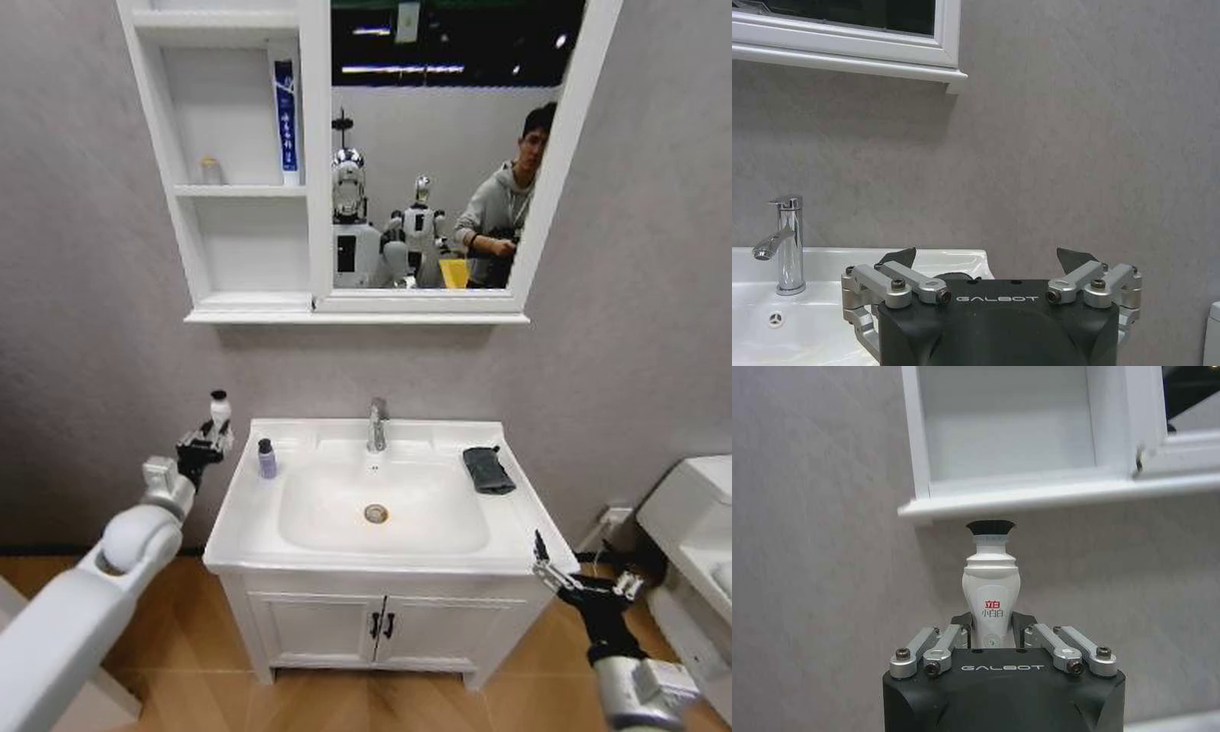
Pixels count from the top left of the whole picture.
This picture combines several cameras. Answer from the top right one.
What's the distance from my viewpoint to the washbasin seen at (817, 312)? [mm] Roughly is fine. Tell me briefly.
Roughly 535 mm.
What's the distance from my viewpoint to point (1135, 350)? [mm] Roughly is fine. Tell me briefly.
Roughly 827 mm.
What's the distance from my viewpoint to point (1176, 317)? [mm] Roughly is fine. Tell me briefly.
Roughly 842 mm.
What's the distance from my viewpoint to point (1106, 37)? [mm] Roughly is fine. Tell me briefly.
Roughly 742 mm.
What's the distance from my viewpoint to point (1116, 192)? [mm] Roughly is fine. Tell me briefly.
Roughly 780 mm.
What's the distance from my viewpoint to point (1089, 138)? [mm] Roughly is fine. Tell me briefly.
Roughly 755 mm.
